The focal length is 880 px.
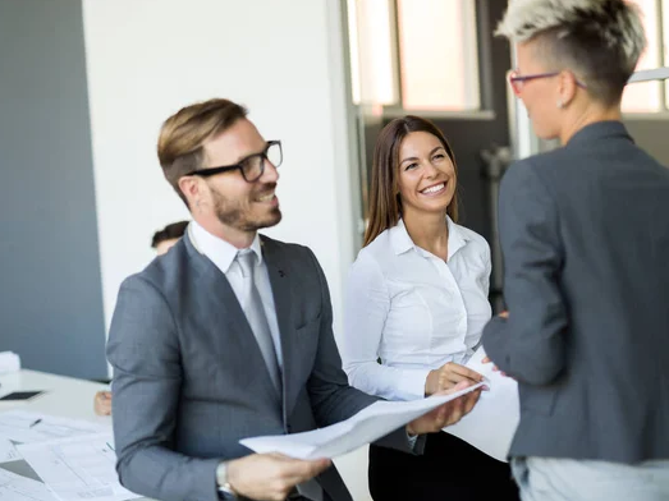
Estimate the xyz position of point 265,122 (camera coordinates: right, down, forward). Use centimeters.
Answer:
(-40, -74, 504)

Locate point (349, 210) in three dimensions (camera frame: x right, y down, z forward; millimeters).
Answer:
(82, -216, 4708)

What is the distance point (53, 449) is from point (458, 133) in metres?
5.48

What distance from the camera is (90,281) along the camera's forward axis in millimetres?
6050

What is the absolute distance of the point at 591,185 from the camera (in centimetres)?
124

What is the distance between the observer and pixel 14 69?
224 inches

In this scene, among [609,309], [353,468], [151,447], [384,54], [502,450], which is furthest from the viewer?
[384,54]

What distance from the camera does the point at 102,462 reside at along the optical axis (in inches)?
87.0

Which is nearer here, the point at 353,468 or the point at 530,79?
the point at 530,79

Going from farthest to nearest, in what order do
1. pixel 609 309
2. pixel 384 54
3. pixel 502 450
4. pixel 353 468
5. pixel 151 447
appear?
pixel 384 54
pixel 353 468
pixel 502 450
pixel 151 447
pixel 609 309

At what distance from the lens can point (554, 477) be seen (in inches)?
50.4

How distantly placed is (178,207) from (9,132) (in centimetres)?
120

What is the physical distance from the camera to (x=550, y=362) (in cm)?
122

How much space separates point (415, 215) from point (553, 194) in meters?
1.13

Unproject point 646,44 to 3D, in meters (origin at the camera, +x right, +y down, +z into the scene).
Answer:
(0.48, -0.32, 1.35)

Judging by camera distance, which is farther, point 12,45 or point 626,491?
point 12,45

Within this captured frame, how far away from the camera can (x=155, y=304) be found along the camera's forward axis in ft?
5.03

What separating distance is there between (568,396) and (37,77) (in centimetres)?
527

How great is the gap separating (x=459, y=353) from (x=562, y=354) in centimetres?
97

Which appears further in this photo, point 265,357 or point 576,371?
point 265,357

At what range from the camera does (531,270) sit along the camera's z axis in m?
1.22

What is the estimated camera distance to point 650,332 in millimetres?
1241

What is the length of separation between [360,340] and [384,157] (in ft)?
1.65
